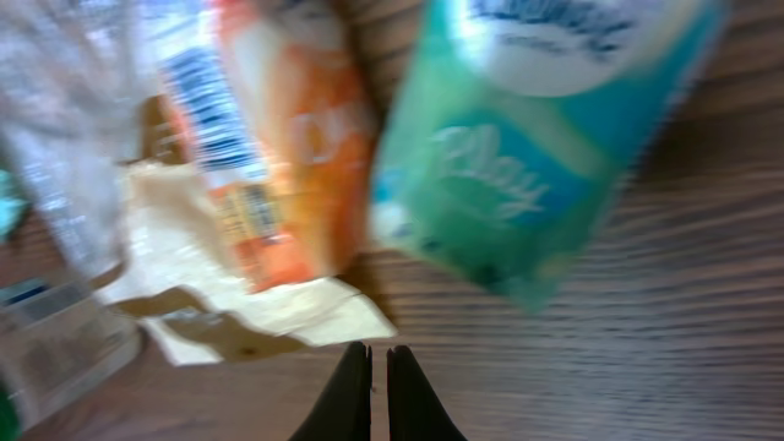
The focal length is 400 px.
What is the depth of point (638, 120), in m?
0.075
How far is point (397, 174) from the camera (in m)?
0.097
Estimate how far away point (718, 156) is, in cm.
9.2
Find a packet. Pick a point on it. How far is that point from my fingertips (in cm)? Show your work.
Where the fingertips would meet: pixel (387, 364), depth ≈ 9.5 cm
Packet: pixel (548, 81), depth ≈ 7.6 cm
Ahead = object depth - fingertip depth = 7.6 - 9.5 = -1.9 cm
Right of the fingertips ≈ 3.1 cm
Down from the fingertips ≈ -6.1 cm
Total distance = sqrt(ahead^2 + right^2 + down^2) = sqrt((-1.9)^2 + 3.1^2 + (-6.1)^2) = 7.1 cm
